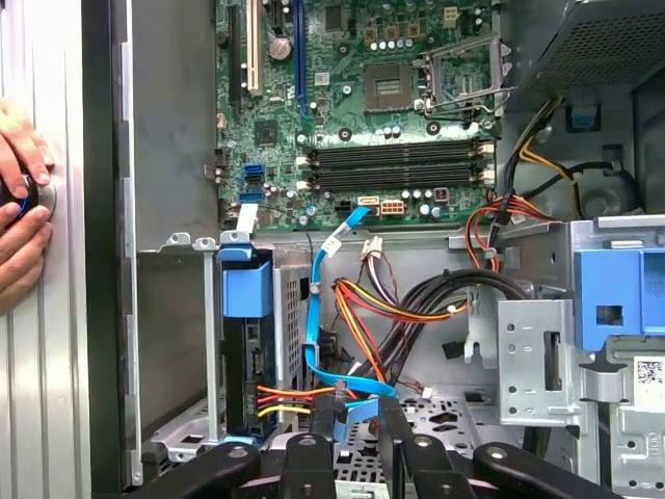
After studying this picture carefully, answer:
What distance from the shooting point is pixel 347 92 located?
35.6 centimetres

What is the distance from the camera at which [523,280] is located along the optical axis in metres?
0.27

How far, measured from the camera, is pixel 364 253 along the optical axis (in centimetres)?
35.5

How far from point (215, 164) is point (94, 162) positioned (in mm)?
150

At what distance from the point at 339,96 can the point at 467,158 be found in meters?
0.12

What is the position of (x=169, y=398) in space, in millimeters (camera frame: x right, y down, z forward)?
(-115, 102, 289)

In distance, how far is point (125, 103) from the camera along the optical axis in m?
0.23

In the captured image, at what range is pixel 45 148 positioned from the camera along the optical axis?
16.82 inches

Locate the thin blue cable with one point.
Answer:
[312,312]

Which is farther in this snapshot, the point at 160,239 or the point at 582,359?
the point at 160,239

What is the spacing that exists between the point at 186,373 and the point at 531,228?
0.26 m

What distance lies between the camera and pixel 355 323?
29.8 centimetres

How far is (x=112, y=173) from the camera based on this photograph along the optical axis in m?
0.22

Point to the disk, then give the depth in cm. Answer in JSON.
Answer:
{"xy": [247, 348], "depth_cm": 23.1}

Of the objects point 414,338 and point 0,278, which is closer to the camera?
point 414,338

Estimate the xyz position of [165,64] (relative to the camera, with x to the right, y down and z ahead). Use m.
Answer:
(-0.126, -0.144, 0.308)

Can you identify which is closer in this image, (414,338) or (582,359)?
(582,359)

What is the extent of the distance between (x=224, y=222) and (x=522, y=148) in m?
0.26

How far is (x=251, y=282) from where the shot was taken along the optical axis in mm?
226
